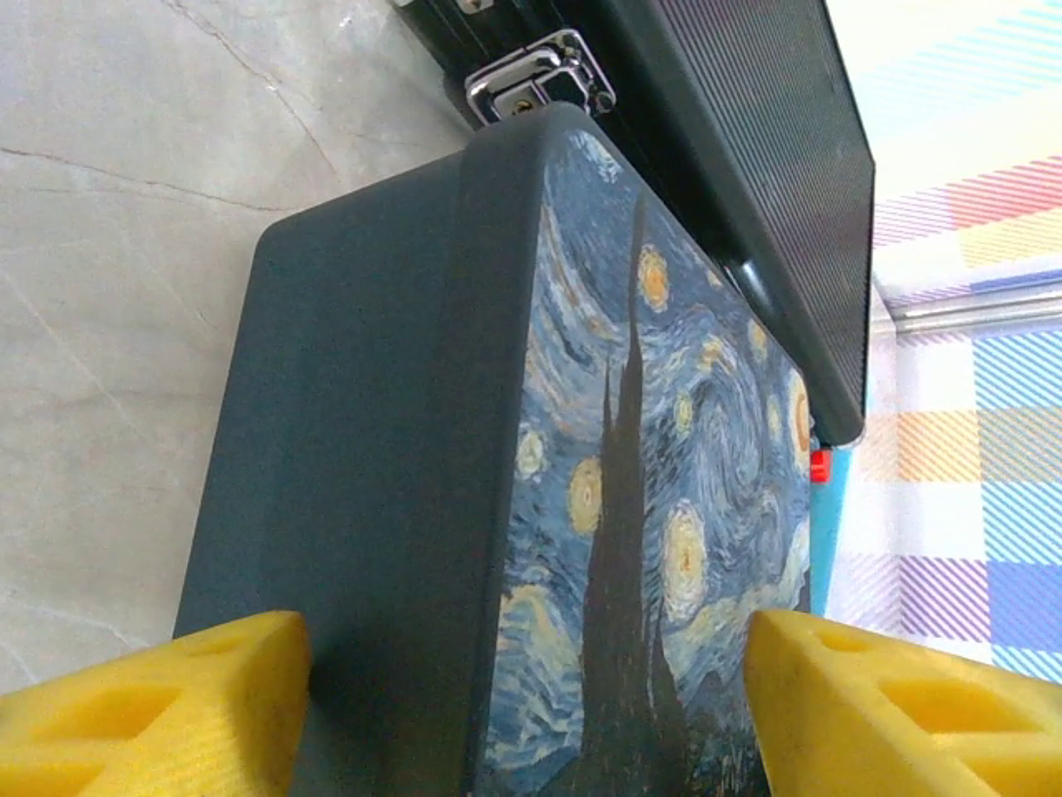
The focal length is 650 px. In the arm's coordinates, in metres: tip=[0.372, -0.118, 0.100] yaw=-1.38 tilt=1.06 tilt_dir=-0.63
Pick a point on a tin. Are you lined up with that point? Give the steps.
Tin: pixel (382, 498)
Going straight down, the gripper lands at: (526, 647)
Offset right in the image ≈ -0.012 m
Offset up in the image ≈ 0.021 m
Image right, in the arm's axes = (cos(yaw), sin(yaw)) = (cos(-1.38), sin(-1.38)) = (0.190, -0.982)
Image up, in the arm's axes = (-sin(yaw), cos(yaw)) = (0.982, 0.190)
Move = offset right × image right + offset up × image up = -0.012 × (0.190, -0.982) + 0.021 × (0.982, 0.190) = (0.018, 0.016) m
New position = tip + move = (0.372, -0.118) + (0.018, 0.016) = (0.390, -0.102) m
Distance to move = √(0.018² + 0.016²) = 0.024 m
Lined up (within 0.02 m)? 0.024 ≥ 0.02, so no
